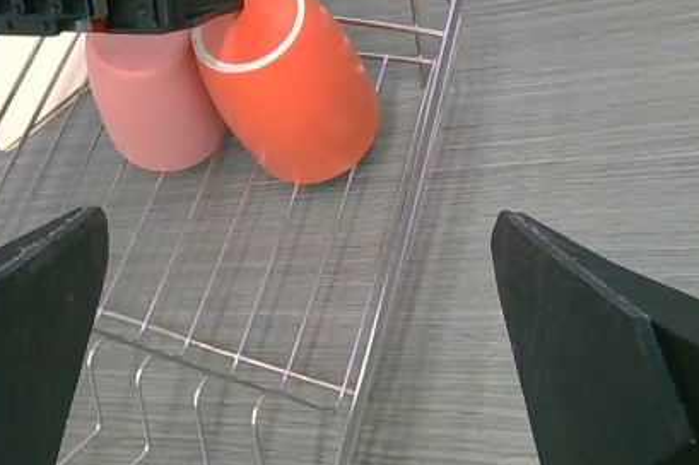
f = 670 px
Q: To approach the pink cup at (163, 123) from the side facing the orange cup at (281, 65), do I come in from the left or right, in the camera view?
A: Right.
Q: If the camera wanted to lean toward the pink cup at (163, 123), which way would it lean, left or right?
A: Left.
